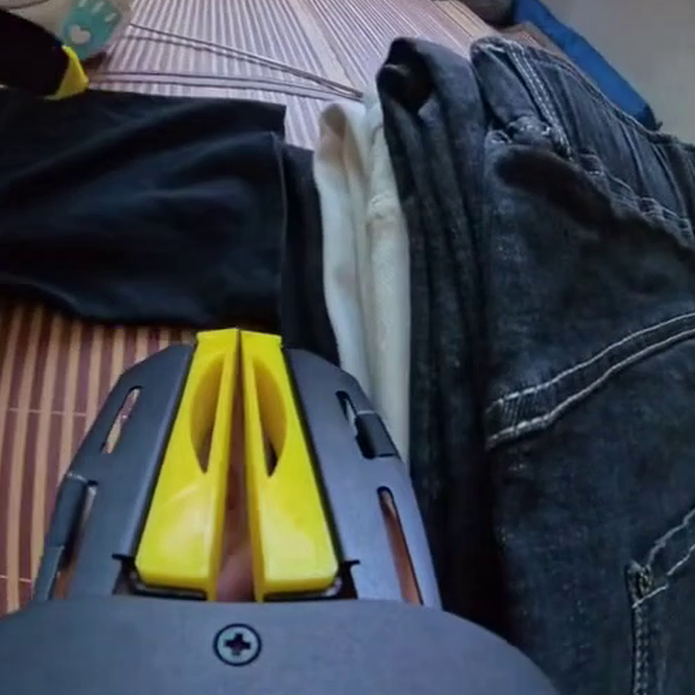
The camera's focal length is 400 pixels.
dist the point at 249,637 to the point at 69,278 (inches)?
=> Approx. 9.1 in.
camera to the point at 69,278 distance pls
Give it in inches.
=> Approx. 7.8 in.
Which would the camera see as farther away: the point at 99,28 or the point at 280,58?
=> The point at 280,58.
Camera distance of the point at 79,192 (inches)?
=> Approx. 8.9 in.
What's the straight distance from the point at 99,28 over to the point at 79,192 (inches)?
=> Approx. 9.9 in.
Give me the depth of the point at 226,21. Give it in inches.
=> Approx. 18.0 in.
